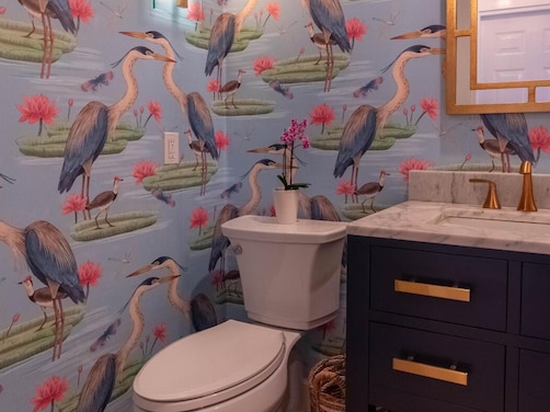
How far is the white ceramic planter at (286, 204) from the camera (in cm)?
168.1
